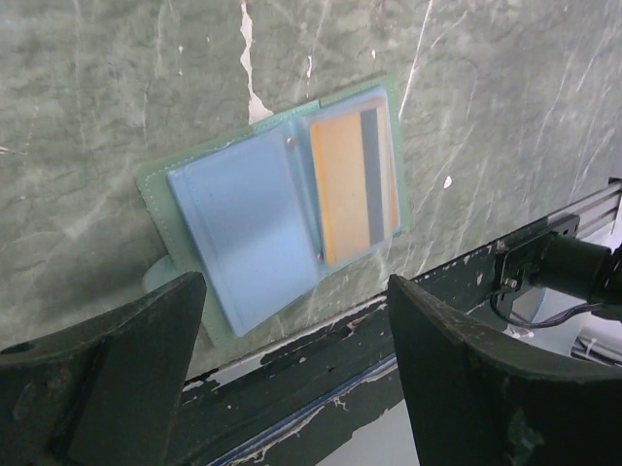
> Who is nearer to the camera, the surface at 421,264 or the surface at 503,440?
the surface at 503,440
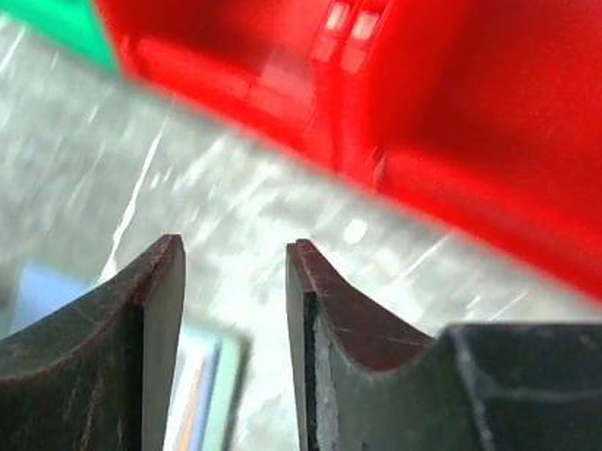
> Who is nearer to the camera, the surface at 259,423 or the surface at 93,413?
the surface at 93,413
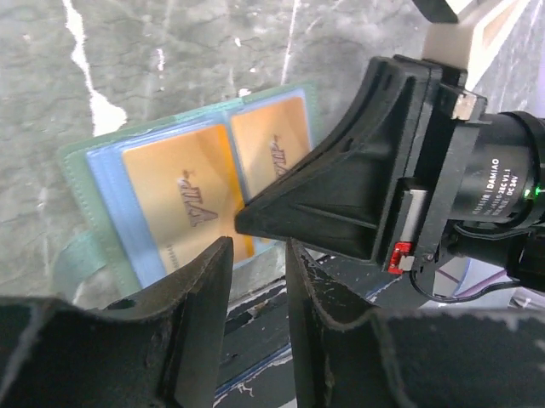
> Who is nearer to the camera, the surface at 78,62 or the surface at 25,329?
the surface at 25,329
